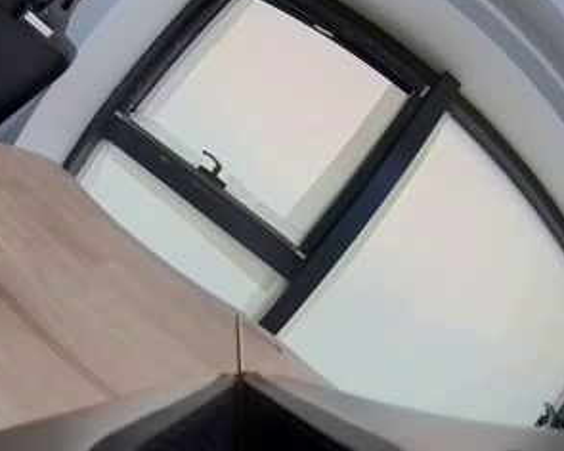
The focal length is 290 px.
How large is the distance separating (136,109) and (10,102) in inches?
17.16

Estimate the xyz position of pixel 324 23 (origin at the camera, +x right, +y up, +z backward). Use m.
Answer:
(0.167, 0.705, -0.913)

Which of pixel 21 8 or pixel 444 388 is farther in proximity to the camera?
pixel 444 388

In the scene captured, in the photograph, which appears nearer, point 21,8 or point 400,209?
point 21,8

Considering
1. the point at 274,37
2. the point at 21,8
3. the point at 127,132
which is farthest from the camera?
the point at 274,37

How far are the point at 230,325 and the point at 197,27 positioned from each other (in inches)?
38.55

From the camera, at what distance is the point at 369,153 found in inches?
37.44

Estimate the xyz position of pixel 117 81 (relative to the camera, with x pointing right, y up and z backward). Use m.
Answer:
(-0.523, 0.487, -0.797)

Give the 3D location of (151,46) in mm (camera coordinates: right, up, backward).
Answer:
(-417, 615, -825)

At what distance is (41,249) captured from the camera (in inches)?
10.74

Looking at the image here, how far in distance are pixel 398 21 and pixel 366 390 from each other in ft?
4.33

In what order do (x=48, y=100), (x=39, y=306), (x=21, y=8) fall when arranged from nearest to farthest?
(x=39, y=306)
(x=21, y=8)
(x=48, y=100)

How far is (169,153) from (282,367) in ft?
2.40

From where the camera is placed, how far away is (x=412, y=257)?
39.95 inches

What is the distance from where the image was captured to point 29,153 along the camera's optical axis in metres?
0.48

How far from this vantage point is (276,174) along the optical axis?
0.97m

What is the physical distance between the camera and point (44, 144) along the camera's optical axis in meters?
0.67

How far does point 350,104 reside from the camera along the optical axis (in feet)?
3.23

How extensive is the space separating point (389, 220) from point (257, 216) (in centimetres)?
46.1

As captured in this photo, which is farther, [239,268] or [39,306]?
[239,268]

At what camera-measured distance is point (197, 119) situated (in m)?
0.94

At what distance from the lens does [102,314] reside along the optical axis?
273mm

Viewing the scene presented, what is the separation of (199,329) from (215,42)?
98.2cm
